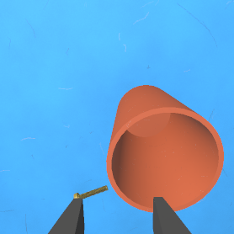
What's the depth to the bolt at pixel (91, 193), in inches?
About 11.3 inches.
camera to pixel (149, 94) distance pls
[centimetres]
21.6 centimetres from the camera.
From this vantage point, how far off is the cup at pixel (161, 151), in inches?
It's about 9.8 inches away.
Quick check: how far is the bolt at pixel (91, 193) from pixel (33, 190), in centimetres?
The distance is about 5.3 centimetres.
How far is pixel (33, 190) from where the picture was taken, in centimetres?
Estimated at 29.1 centimetres.
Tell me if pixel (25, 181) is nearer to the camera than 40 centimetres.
Yes.
